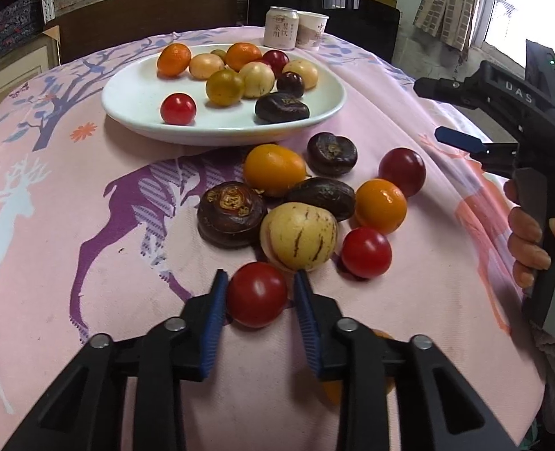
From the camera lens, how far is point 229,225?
133mm

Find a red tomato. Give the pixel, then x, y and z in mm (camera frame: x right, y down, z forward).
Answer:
(256,294), at (-9, 30, 107)

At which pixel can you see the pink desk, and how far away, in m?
[59,233], 0.126 m

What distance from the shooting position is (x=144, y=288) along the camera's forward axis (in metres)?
0.121

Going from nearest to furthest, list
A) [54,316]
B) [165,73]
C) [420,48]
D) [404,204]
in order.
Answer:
[54,316]
[404,204]
[165,73]
[420,48]

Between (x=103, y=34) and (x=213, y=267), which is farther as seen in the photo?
(x=103, y=34)

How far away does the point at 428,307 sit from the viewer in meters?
0.137

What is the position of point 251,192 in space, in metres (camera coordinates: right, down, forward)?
(-0.015, -0.020, 0.148)

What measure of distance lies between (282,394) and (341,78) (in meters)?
0.408

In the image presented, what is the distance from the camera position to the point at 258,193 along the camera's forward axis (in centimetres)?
15.1

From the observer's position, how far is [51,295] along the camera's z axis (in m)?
0.102

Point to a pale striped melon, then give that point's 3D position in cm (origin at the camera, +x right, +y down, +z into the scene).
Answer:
(299, 231), at (1.0, 0.3, 11.6)

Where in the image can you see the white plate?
(129, 110)

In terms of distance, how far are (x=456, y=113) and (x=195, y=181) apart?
0.453m

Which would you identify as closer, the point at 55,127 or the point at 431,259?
the point at 431,259

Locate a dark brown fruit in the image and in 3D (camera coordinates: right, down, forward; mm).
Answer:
(232, 213), at (-24, -7, 136)

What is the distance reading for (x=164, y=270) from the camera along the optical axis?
13.0cm

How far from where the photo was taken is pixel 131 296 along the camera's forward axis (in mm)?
117

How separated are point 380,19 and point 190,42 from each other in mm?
1373

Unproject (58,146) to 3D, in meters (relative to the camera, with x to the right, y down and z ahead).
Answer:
(-0.221, -0.078, 0.174)

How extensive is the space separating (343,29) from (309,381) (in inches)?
72.19

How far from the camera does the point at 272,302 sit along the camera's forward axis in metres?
0.108
